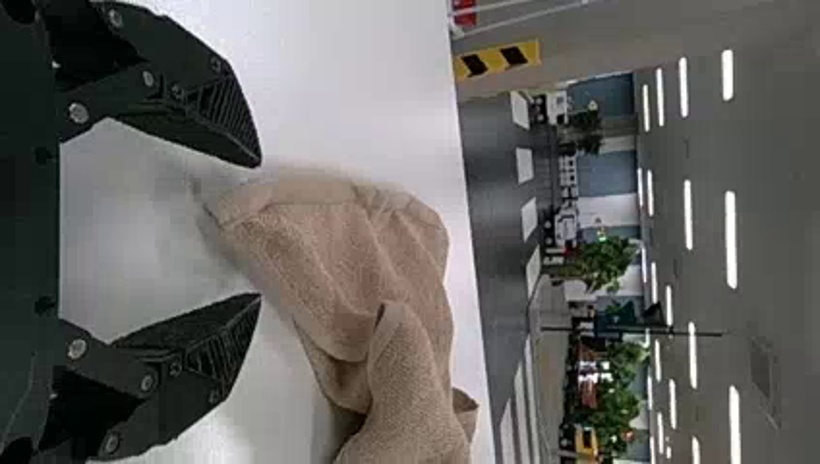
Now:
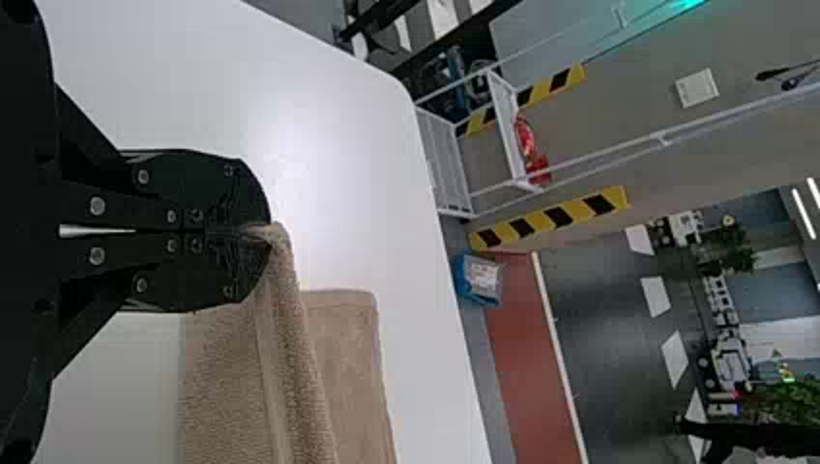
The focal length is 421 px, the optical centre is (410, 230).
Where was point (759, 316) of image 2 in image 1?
[593, 191]
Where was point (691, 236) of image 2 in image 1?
[561, 117]
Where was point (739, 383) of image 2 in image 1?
[569, 241]
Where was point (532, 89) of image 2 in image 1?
out of view
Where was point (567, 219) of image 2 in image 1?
[482, 68]
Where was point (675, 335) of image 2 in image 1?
[533, 200]
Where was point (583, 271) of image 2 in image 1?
[473, 133]
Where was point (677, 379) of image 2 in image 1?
[528, 235]
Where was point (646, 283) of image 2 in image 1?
[520, 153]
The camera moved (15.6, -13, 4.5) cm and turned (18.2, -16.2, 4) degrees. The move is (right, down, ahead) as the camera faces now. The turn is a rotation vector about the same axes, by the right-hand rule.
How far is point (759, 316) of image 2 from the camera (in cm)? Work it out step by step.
In image 1: (593, 191)
Lens distortion: small
Corrected for the turn = (593, 191) rotated by (-18.2, 16.2, -4) degrees = (766, 312)
Disparity in x = 766 − 759 = 7 px, too small to triangulate
Estimated depth ≈ 1105.8 cm
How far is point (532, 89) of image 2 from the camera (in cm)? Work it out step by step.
In image 1: out of view, so can't triangulate
Estimated depth ≈ 210.3 cm
